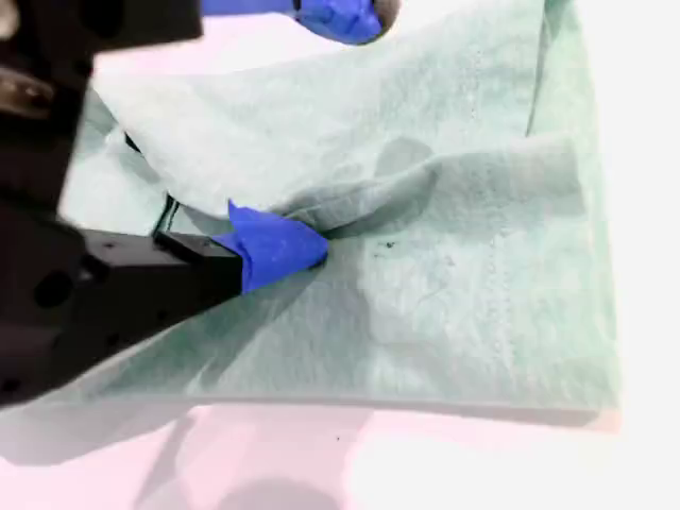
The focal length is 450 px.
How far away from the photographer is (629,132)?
0.144m

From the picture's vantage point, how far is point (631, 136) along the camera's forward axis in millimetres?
143

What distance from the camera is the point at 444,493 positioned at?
0.391ft

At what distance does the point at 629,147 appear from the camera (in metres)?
0.141

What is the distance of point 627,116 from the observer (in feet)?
0.480

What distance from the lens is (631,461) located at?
0.106m

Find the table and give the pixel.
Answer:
(441, 459)

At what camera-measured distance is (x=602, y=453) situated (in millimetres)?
109

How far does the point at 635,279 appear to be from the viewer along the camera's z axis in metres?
0.123
